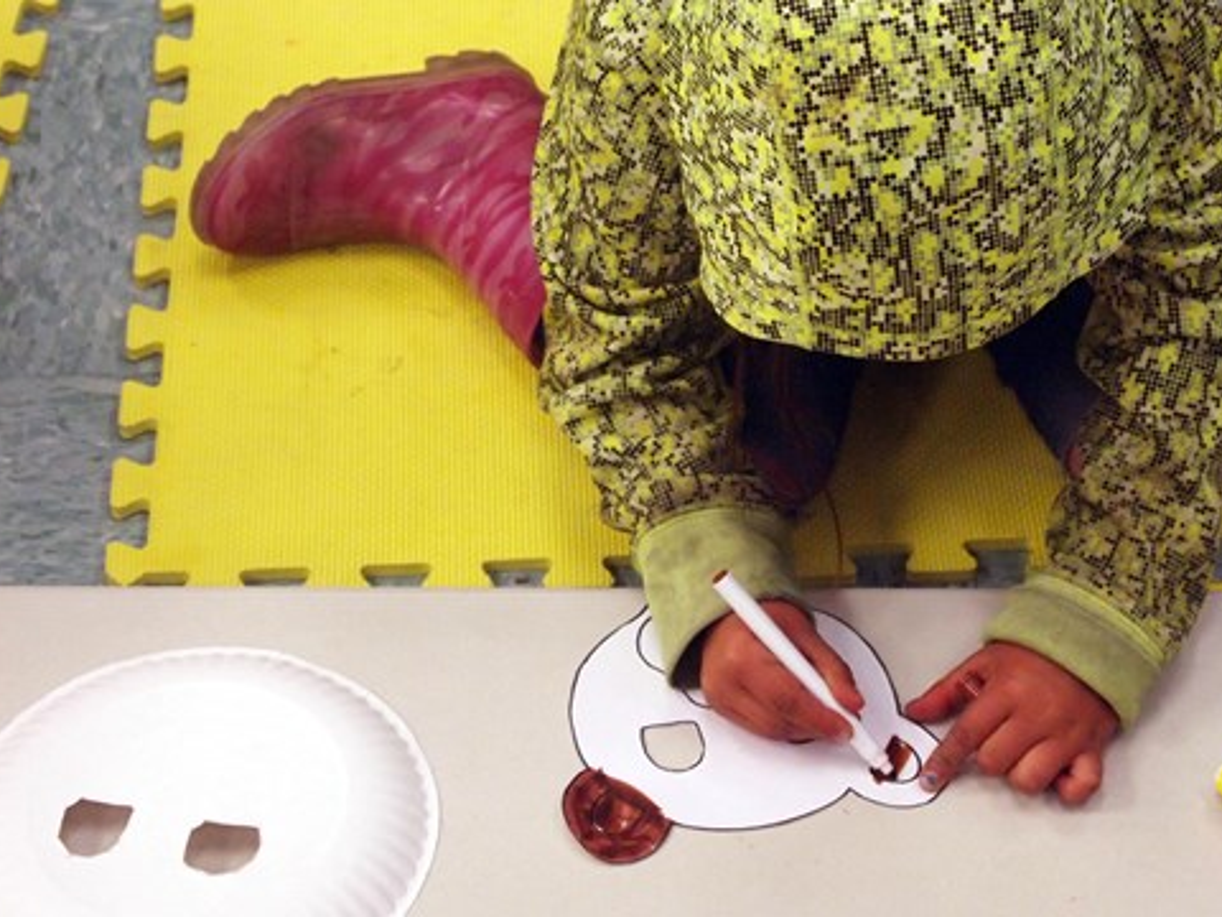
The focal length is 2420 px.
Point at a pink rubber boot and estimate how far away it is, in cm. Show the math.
Pixel: (393, 177)
Endpoints: (204, 166), (528, 187)
Size in the image = sqrt((528 - 204)**2 + (187 - 166)**2) = 325 px
Real size ~ 18.9 cm
Depth = focal length * real size / size in the image = 2420 * 18.9 / 325 = 140.7 cm
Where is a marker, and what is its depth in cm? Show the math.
Pixel: (800, 671)
Endpoints: (719, 571), (894, 778)
Size in the image = sqrt((894 - 719)**2 + (778 - 571)**2) = 271 px
Real size ~ 12.5 cm
Depth = focal length * real size / size in the image = 2420 * 12.5 / 271 = 111.6 cm
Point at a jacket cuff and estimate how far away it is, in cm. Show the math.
Pixel: (1083, 640)
Endpoints: (1009, 594), (1151, 683)
Size in the image = sqrt((1151 - 1009)**2 + (683 - 594)**2) = 168 px
Real size ~ 8.0 cm
Depth = focal length * real size / size in the image = 2420 * 8.0 / 168 = 115.2 cm
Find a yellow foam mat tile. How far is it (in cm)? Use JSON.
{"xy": [1006, 477], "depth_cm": 133.1}
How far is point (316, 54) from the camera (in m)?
1.553
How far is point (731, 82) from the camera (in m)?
0.924
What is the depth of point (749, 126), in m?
0.923
